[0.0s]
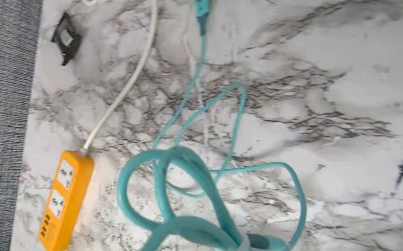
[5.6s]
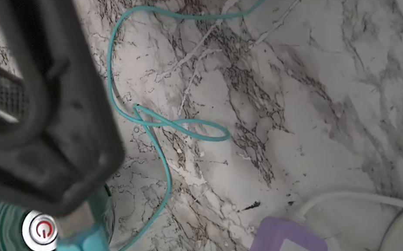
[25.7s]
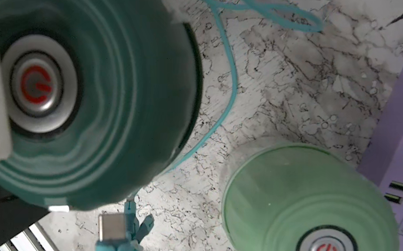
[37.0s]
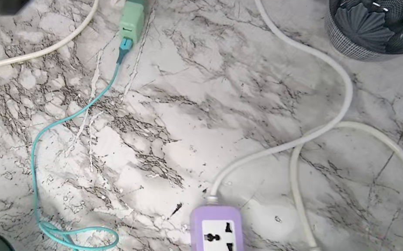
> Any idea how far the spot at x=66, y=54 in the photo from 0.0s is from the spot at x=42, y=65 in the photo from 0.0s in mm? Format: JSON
{"value_mm": 118}
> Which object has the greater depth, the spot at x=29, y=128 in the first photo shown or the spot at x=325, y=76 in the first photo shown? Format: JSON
{"value": "spot at x=29, y=128 in the first photo shown"}
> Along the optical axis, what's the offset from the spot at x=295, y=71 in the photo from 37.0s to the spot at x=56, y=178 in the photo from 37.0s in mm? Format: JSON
{"value_mm": -116}
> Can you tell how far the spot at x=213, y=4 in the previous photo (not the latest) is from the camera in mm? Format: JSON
{"value_mm": 265}
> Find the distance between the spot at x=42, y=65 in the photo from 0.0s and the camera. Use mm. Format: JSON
{"value_mm": 530}
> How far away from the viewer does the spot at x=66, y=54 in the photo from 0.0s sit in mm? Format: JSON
{"value_mm": 455}
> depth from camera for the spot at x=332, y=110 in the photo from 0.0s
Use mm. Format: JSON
{"value_mm": 289}
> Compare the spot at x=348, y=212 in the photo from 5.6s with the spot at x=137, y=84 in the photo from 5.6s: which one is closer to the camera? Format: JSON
{"value": "spot at x=137, y=84 in the photo from 5.6s"}
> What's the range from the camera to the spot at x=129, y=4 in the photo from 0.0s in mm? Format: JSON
{"value_mm": 423}
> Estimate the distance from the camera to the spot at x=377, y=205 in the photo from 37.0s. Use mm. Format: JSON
{"value_mm": 401}
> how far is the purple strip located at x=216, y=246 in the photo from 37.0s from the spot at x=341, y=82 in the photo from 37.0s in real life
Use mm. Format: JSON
{"value_mm": 270}
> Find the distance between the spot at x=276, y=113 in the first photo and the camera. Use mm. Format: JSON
{"value_mm": 309}
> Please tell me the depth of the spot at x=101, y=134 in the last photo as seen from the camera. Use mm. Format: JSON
{"value_mm": 370}
